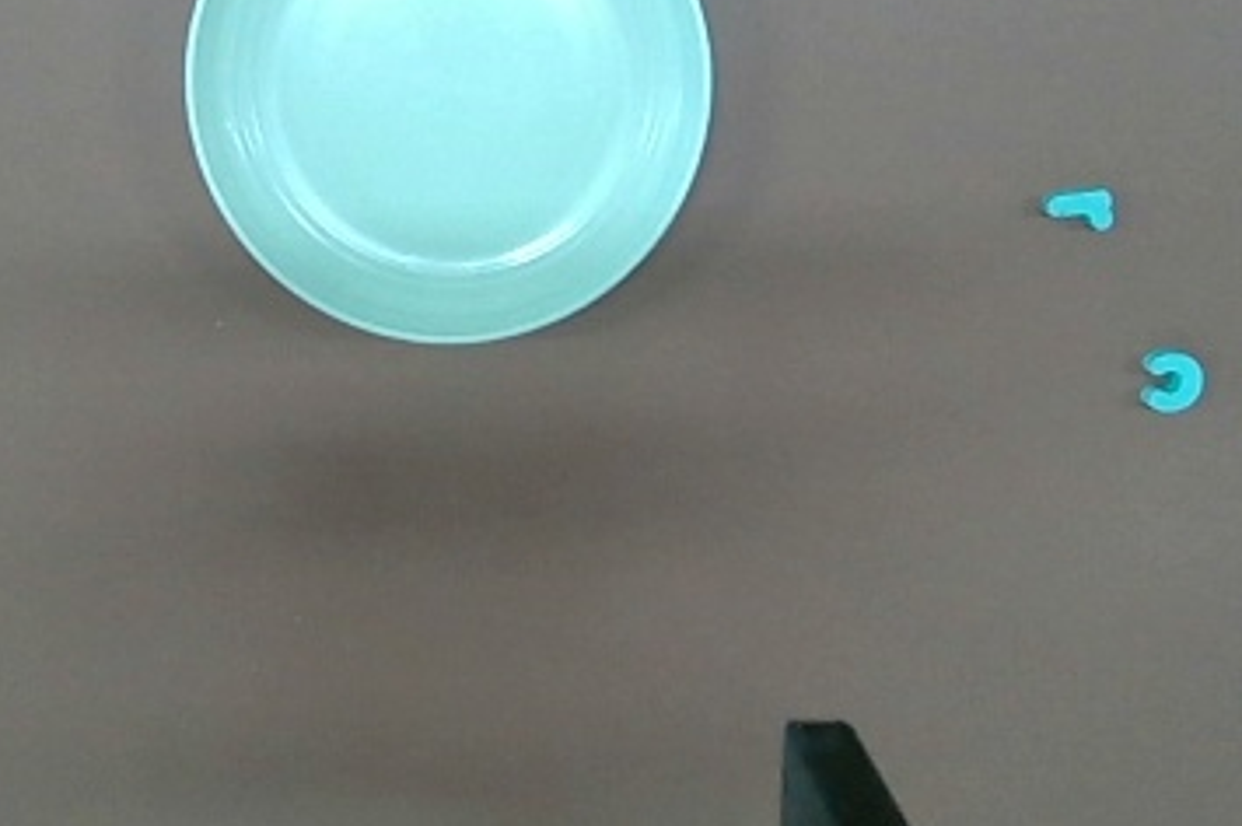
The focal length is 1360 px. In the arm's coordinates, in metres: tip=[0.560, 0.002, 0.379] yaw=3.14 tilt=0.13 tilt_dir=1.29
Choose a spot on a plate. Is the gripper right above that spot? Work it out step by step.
Plate: at (449, 47)
Spot straight below the gripper: (480, 192)
Error right in the image: about -0.011 m
Error up in the image: about 0.057 m
Image right, in the arm's axes = (cos(yaw), sin(yaw)) = (cos(3.14), sin(3.14)) = (-1.000, 0.002)
Image up, in the arm's axes = (-sin(yaw), cos(yaw)) = (-0.002, -1.000)
Move = error right * image right + error up * image up = -0.011 * (-1.000, 0.002) + 0.057 * (-0.002, -1.000) = (0.011, -0.057) m
New position = tip + move = (0.560, 0.002) + (0.011, -0.057) = (0.571, -0.055) m
Distance to move = sqrt(0.011^2 + (-0.057)^2) = 0.058 m
Lined up (within 0.02 m)? 0.058 >= 0.02, so no
